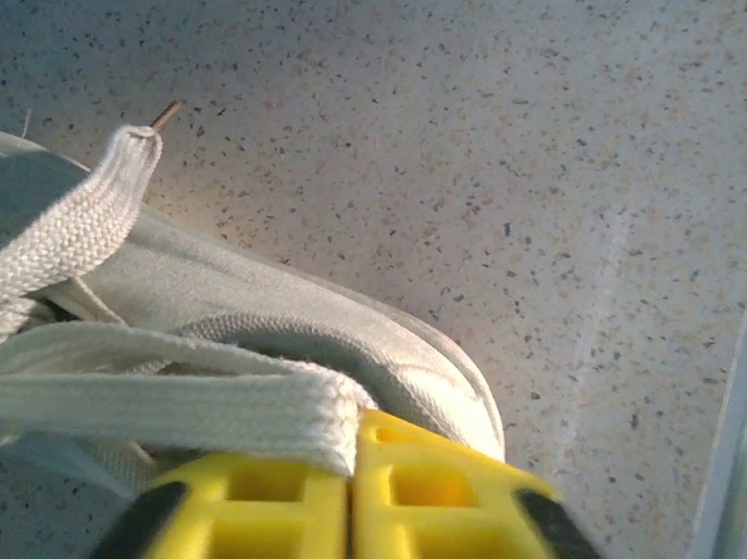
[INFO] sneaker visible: yep
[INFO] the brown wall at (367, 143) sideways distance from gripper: not in frame
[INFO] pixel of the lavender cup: not in frame
